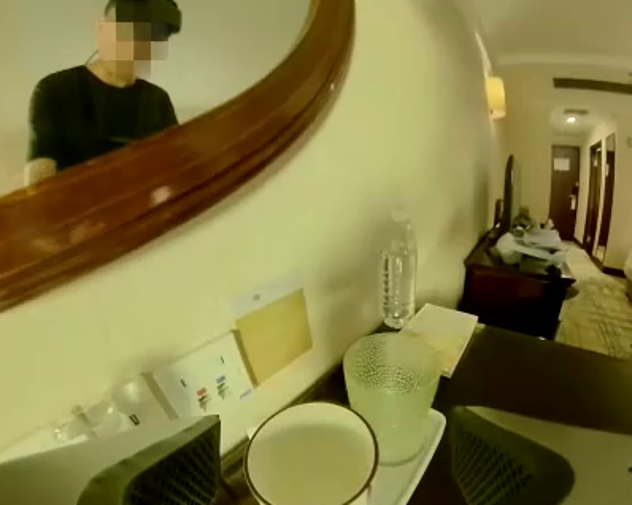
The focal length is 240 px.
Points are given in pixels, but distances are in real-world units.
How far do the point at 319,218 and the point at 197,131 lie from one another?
0.178m

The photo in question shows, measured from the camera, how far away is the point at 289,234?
28.5 cm

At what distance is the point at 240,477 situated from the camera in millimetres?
192

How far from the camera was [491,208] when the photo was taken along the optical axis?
173.4 centimetres

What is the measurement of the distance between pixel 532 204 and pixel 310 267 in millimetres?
3956

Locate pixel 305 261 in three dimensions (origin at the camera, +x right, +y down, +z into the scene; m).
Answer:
(-0.013, 0.011, 0.305)

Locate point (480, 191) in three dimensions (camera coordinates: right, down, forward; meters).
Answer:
(0.939, -0.388, 1.231)

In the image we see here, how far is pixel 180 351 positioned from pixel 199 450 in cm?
15.2

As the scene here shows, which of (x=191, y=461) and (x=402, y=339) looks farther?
(x=402, y=339)

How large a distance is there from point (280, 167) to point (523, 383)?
1.459ft

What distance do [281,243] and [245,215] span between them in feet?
0.181

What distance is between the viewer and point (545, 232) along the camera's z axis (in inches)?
40.33

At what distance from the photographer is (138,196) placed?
0.498ft

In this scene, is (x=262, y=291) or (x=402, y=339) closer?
(x=402, y=339)

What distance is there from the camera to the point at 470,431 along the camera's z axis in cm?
6.6

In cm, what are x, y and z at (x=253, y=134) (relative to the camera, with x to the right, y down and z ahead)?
(-5.6, -10.8, 21.1)

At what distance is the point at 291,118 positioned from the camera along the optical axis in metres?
0.239

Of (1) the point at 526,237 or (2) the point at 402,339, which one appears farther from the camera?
(1) the point at 526,237

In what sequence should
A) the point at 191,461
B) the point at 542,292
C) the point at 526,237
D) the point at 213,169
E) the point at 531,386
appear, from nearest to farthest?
the point at 191,461 → the point at 213,169 → the point at 531,386 → the point at 542,292 → the point at 526,237

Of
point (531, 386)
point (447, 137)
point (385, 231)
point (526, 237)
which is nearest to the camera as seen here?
point (531, 386)

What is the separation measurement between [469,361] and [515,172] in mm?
1215

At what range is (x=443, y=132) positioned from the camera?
0.665 m

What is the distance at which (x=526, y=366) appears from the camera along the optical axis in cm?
27.8
